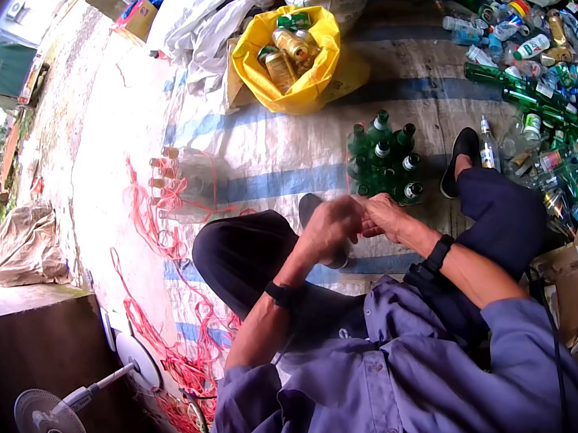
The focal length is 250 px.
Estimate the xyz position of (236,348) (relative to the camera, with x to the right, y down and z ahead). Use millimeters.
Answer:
(-91, 207, 357)

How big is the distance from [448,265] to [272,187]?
655mm

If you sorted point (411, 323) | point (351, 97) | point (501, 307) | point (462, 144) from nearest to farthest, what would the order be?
point (501, 307) → point (411, 323) → point (462, 144) → point (351, 97)

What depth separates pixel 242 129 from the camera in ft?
3.063

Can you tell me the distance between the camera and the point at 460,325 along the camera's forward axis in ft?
1.148

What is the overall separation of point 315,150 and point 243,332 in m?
0.642

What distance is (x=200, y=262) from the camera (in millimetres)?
430

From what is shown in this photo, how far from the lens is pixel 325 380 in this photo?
0.266 m

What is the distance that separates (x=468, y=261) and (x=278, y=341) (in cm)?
32.6

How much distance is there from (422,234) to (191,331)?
1.060 m

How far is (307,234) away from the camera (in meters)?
0.402

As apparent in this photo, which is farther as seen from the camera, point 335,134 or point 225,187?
point 225,187

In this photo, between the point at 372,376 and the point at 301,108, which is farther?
the point at 301,108

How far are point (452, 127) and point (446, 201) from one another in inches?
10.59

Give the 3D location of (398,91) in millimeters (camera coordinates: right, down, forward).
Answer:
(367, -442, 748)

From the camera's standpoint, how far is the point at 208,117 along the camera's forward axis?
0.981 meters

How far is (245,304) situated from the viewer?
416 millimetres

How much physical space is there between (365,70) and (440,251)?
2.250 feet

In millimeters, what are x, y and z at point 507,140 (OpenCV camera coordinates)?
(675, -243, 548)

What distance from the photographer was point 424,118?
726 millimetres

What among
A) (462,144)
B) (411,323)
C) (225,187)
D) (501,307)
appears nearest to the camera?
(501,307)

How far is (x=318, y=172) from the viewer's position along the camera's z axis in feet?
2.748

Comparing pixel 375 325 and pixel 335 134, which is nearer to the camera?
pixel 375 325
